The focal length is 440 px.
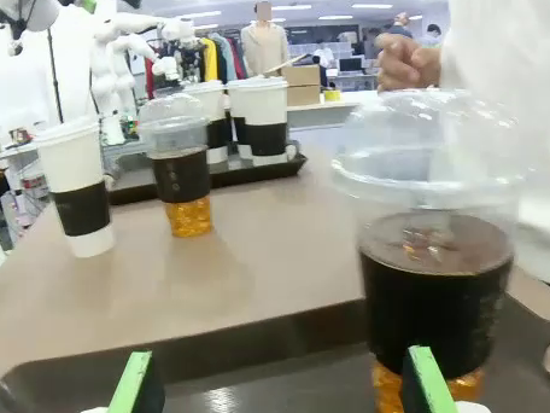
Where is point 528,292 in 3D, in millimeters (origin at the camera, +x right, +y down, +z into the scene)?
(228, 75, 341)

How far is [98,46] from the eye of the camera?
2.543m

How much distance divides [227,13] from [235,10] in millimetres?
148

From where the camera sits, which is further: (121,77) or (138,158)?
(121,77)

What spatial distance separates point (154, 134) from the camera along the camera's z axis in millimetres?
501

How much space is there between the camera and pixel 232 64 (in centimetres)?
414.3

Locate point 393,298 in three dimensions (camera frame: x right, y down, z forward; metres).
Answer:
(0.052, 0.040, 0.184)

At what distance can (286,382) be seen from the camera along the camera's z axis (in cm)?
27.8

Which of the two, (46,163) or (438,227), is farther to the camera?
(46,163)

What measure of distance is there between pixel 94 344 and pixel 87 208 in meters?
0.215

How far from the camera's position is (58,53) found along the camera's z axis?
246.2 centimetres

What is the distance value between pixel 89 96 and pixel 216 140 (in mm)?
2132

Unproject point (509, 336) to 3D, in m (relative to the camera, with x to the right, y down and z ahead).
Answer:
(0.172, 0.093, 0.279)

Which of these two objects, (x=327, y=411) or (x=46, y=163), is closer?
(x=327, y=411)

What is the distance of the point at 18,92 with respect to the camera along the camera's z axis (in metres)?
2.201

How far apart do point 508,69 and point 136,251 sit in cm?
50.1

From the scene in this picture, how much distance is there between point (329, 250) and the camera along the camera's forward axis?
47.2 centimetres

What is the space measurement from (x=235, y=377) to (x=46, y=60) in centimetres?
279.5

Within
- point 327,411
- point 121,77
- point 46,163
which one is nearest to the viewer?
point 327,411

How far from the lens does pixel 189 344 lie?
29.2 cm

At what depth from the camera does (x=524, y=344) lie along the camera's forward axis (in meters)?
0.265

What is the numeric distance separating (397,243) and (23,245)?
60.7 centimetres

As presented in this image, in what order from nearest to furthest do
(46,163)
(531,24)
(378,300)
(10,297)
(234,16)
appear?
1. (378,300)
2. (531,24)
3. (10,297)
4. (46,163)
5. (234,16)
